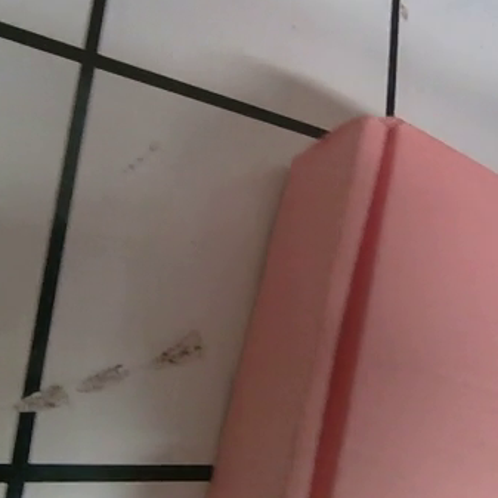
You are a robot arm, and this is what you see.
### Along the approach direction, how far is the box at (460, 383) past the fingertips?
4.1 centimeters forward.

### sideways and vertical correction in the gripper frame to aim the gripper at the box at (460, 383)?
You'd move 4.5 centimeters right and 2.1 centimeters down.

